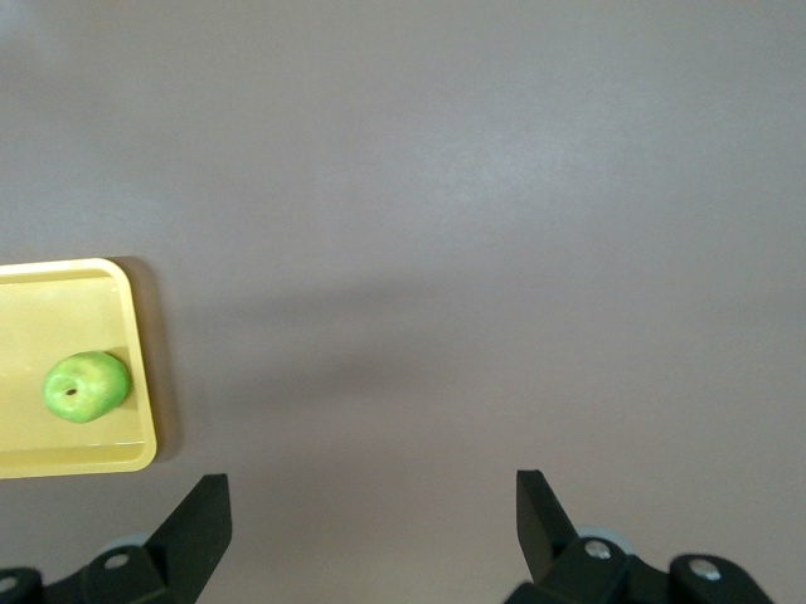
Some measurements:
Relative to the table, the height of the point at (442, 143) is 0.0cm.
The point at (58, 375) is 6.5cm above the table.
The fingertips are 41.3cm off the table.
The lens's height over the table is 56.4cm.
